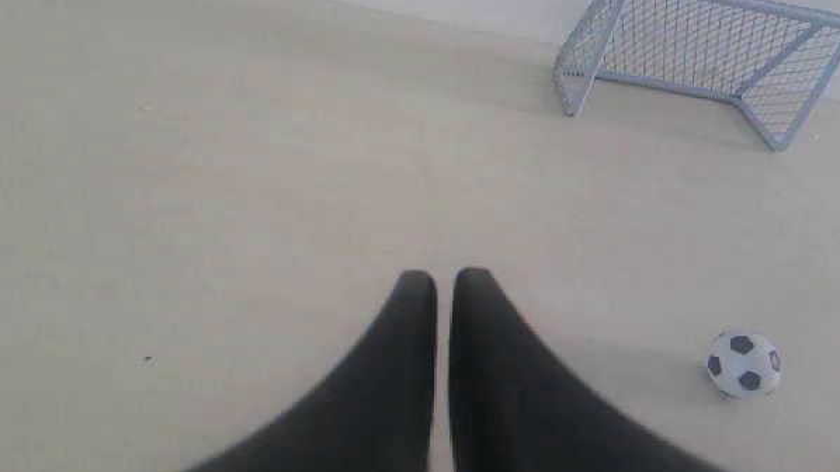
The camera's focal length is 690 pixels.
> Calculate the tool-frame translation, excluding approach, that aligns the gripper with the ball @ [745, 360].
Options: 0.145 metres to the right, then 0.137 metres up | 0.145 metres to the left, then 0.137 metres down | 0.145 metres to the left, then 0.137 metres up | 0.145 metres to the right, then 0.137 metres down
0.145 metres to the right, then 0.137 metres down
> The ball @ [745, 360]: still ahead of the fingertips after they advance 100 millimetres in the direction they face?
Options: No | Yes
Yes
